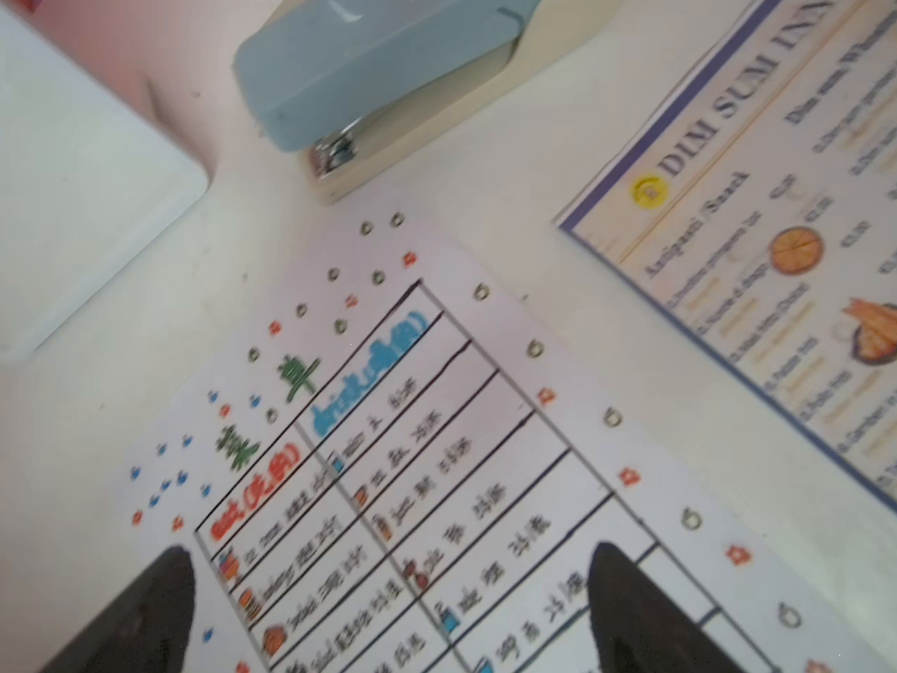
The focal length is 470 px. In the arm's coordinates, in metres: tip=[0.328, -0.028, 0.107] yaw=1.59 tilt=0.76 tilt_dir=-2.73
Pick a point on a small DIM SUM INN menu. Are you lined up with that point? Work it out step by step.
Small DIM SUM INN menu: pixel (883, 288)
Going straight down, the gripper lands at: (481, 499)
Gap right in the image: about 0.132 m
Gap up in the image: about 0.067 m
Image right, in the arm's axes = (cos(yaw), sin(yaw)) = (cos(1.59), sin(1.59)) = (-0.019, 1.000)
Image up, in the arm's axes = (-sin(yaw), cos(yaw)) = (-1.000, -0.019)
Move = gap right * image right + gap up * image up = 0.132 * (-0.019, 1.000) + 0.067 * (-1.000, -0.019) = (-0.070, 0.131) m
New position = tip + move = (0.328, -0.028) + (-0.070, 0.131) = (0.258, 0.103) m
Distance to move = sqrt((-0.070)^2 + 0.131^2) = 0.149 m
Lined up (within 0.02 m)? 0.149 >= 0.02, so no
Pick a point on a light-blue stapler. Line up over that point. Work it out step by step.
Light-blue stapler: pixel (421, 39)
Going straight down, the gripper lands at: (481, 499)
Gap right in the image: about -0.009 m
Gap up in the image: about 0.155 m
Image right, in the arm's axes = (cos(yaw), sin(yaw)) = (cos(1.59), sin(1.59)) = (-0.019, 1.000)
Image up, in the arm's axes = (-sin(yaw), cos(yaw)) = (-1.000, -0.019)
Move = gap right * image right + gap up * image up = -0.009 * (-0.019, 1.000) + 0.155 * (-1.000, -0.019) = (-0.155, -0.012) m
New position = tip + move = (0.328, -0.028) + (-0.155, -0.012) = (0.173, -0.040) m
Distance to move = sqrt((-0.155)^2 + (-0.012)^2) = 0.155 m
Lined up before the move (within 0.02 m)? 0.155 >= 0.02, so no
